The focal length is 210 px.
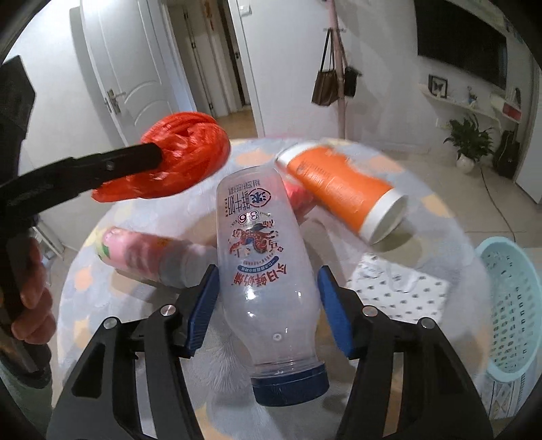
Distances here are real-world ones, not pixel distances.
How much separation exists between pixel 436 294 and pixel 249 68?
174.8cm

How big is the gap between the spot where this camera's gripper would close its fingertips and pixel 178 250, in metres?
0.086

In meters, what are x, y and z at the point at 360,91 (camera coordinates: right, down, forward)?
(0.694, -0.990, 1.278)

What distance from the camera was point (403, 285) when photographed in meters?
0.144

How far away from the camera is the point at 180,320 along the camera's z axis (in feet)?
0.241

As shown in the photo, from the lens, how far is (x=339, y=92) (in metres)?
1.117

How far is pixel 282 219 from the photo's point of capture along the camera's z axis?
0.128m

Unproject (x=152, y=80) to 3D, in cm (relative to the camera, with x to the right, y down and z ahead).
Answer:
(-98.2, -116.3, 123.9)

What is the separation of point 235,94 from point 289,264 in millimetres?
3428

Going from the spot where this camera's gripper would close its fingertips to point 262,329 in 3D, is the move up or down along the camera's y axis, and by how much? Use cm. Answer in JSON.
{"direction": "down", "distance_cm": 1.8}

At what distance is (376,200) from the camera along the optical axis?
145 millimetres

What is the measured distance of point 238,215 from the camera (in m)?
0.131

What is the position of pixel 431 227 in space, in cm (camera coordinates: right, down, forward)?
(16.8, 0.8, 17.1)

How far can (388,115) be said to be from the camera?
135.0cm

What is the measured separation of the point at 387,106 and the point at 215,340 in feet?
5.949

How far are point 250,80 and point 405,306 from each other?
175.1 cm

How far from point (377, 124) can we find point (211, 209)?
1.716 m

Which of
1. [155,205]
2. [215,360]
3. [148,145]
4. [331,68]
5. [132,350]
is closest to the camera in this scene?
[132,350]

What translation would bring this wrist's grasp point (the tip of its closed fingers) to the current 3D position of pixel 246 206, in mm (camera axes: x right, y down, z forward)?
(-16, -45, 4)

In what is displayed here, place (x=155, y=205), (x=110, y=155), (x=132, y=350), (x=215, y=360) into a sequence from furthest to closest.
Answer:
(x=155, y=205)
(x=215, y=360)
(x=110, y=155)
(x=132, y=350)

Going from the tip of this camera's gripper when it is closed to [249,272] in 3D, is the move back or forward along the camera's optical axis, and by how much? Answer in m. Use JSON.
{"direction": "back", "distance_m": 0.021}

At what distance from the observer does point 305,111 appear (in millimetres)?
1508

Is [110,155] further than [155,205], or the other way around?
[155,205]

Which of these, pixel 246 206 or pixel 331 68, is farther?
pixel 331 68

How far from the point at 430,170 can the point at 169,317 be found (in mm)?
1898

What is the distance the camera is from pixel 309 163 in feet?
0.606

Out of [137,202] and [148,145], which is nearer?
[148,145]
